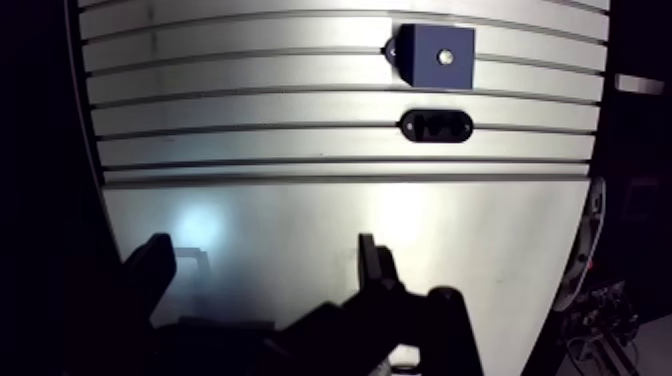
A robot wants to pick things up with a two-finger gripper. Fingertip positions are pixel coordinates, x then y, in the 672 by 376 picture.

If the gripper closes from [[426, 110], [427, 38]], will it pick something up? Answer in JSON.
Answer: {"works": false, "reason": "finger_hits_object"}

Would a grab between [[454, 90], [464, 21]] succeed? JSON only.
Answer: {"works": true}

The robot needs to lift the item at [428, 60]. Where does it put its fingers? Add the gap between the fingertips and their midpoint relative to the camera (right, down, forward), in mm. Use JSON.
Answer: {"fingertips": [[428, 90], [429, 18]], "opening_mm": 90, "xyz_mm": [117, -173, 429]}

